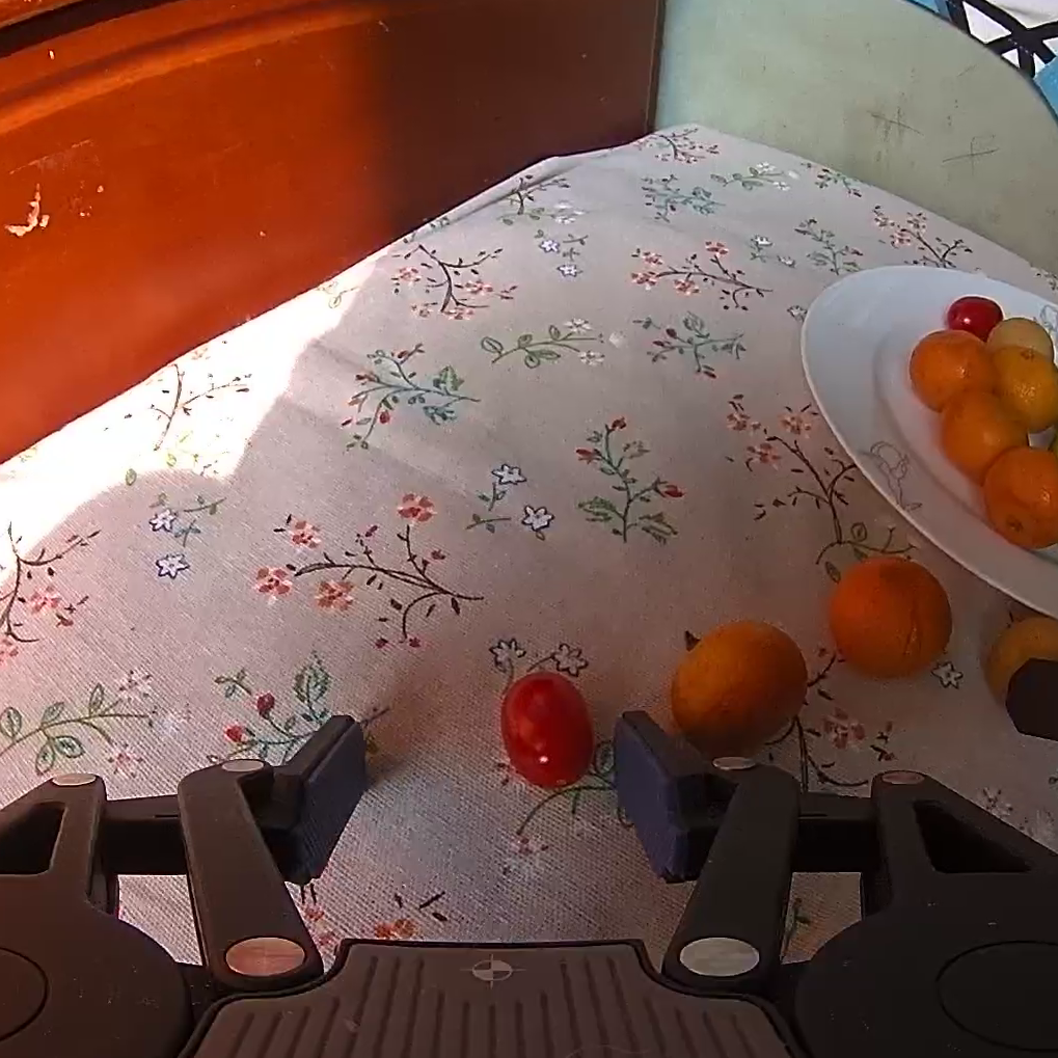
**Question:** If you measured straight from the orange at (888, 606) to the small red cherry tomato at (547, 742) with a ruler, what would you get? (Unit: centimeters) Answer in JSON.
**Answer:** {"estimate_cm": 9.0}

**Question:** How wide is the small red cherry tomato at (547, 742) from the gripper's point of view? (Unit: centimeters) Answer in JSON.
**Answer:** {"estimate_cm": 1.9}

